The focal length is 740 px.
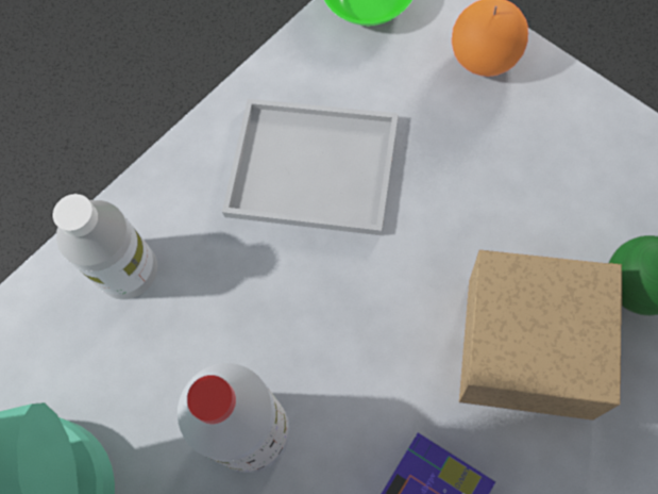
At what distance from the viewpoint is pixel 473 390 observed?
1.837ft

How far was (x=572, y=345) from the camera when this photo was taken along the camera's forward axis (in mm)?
551

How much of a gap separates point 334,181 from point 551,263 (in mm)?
220

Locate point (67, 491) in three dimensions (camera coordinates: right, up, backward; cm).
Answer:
(-19.1, -17.9, -53.6)

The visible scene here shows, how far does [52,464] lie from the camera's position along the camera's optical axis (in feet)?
1.71

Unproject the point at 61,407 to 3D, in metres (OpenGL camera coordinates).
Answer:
(-0.232, -0.139, -0.637)

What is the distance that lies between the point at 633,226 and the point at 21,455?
53.1 centimetres

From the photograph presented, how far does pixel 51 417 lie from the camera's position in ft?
1.77

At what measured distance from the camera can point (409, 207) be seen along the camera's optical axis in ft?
2.25

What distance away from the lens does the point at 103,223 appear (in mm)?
580

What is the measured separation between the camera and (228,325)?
25.77 inches

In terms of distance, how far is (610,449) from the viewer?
0.59 metres

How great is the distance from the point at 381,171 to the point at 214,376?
29.6 cm

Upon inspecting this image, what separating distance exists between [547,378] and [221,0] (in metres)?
1.50

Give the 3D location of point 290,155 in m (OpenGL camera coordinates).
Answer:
(-0.037, 0.087, -0.710)

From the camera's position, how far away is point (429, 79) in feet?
2.41
